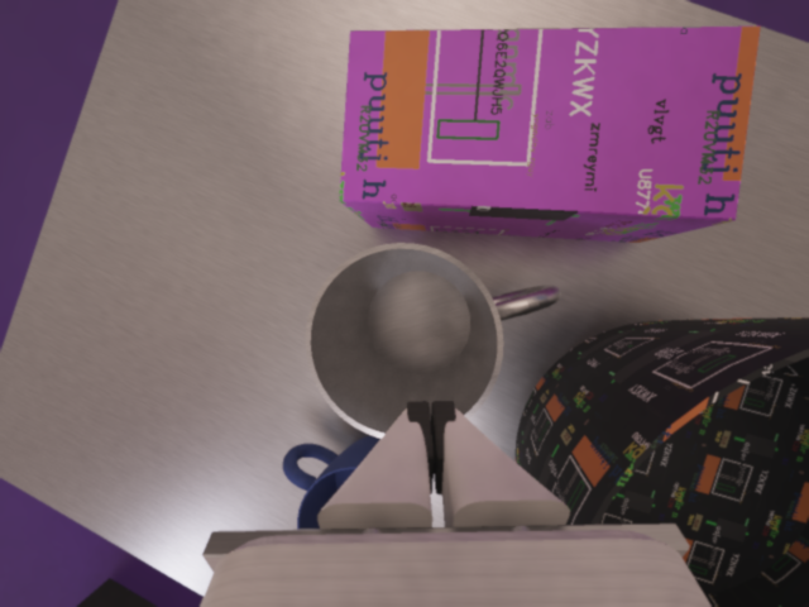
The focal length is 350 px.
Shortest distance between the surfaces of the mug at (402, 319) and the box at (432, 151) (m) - 0.023 m
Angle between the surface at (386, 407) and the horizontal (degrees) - 86 deg
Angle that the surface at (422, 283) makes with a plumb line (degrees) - 90 deg
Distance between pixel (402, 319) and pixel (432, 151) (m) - 0.128 m
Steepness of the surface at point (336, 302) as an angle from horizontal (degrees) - 86 deg
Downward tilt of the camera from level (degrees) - 82 deg
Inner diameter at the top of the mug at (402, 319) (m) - 0.092 m
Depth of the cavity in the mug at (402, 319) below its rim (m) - 0.098 m
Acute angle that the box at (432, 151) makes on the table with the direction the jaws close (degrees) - 6 deg
